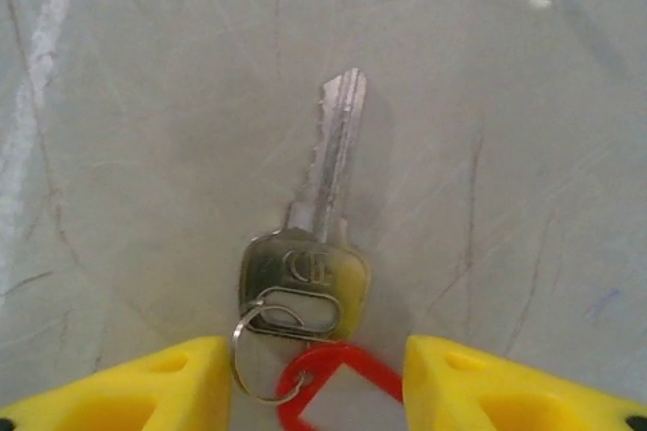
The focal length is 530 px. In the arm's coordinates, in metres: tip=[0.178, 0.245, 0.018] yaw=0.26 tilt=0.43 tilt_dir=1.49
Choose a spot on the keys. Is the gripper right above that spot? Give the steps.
Keys: at (324, 193)
Spot straight below the gripper: (308, 342)
Gap right in the image ≈ 0.004 m
Gap up in the image ≈ 0.029 m
Image right, in the arm's axes = (cos(yaw), sin(yaw)) = (cos(0.26), sin(0.26)) = (0.966, 0.257)
Image up, in the arm's axes = (-sin(yaw), cos(yaw)) = (-0.257, 0.966)
Move = gap right × image right + gap up × image up = 0.004 × (0.966, 0.257) + 0.029 × (-0.257, 0.966) = (-0.004, 0.029) m
New position = tip + move = (0.178, 0.245) + (-0.004, 0.029) = (0.174, 0.274) m
Length of the move = √((-0.004)² + 0.029²) = 0.029 m
Lined up (within 0.02 m)? 0.029 ≥ 0.02, so no
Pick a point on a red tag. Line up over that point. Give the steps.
Red tag: at (345, 414)
Spot straight below the gripper: (308, 342)
Gap right in the image ≈ 0.007 m
Gap up in the image ≈ -0.015 m
Image right, in the arm's axes = (cos(yaw), sin(yaw)) = (cos(0.26), sin(0.26)) = (0.966, 0.257)
Image up, in the arm's axes = (-sin(yaw), cos(yaw)) = (-0.257, 0.966)
Move = gap right × image right + gap up × image up = 0.007 × (0.966, 0.257) + (-0.015) × (-0.257, 0.966) = (0.011, -0.013) m
New position = tip + move = (0.178, 0.245) + (0.011, -0.013) = (0.189, 0.232) m
Length of the move = √(0.011² + (-0.013)²) = 0.017 m
Already lined up (within 0.02 m)? 0.017 < 0.02, so yes
